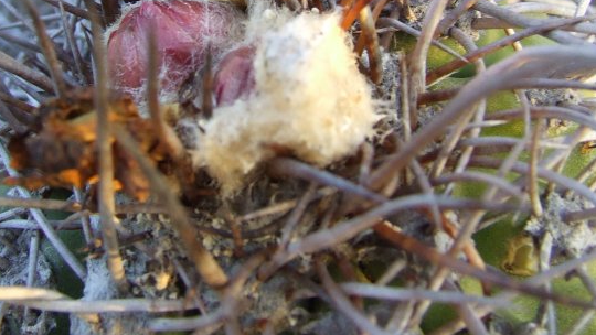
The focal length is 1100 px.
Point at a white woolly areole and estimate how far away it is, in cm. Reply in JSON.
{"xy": [290, 99], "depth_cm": 9.8}
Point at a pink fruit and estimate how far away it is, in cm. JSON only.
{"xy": [170, 39], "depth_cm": 11.2}
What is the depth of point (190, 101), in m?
0.108
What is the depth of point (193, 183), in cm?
10.5
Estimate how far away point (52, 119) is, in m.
0.098
